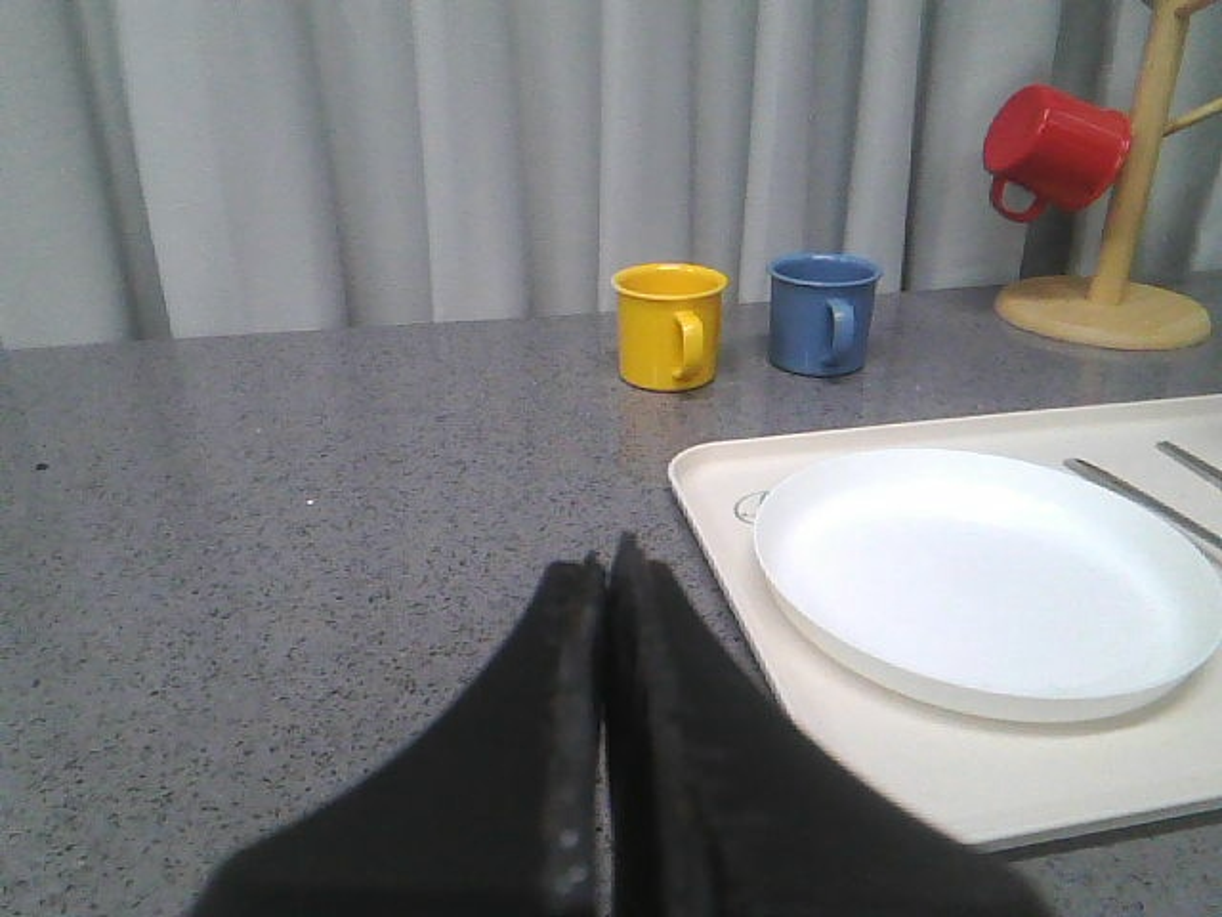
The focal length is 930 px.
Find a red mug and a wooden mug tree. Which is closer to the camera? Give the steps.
Red mug: at (1054, 144), depth ≈ 65.6 cm
Wooden mug tree: at (1104, 310), depth ≈ 73.4 cm
Compare the depths: 65.6 < 73.4
Closer: red mug
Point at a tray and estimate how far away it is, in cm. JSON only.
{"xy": [999, 784], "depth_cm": 31.4}
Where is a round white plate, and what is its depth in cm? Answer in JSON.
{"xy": [995, 587], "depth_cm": 41.4}
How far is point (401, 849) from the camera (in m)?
0.061
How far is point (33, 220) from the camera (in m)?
0.692
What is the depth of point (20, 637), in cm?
39.5
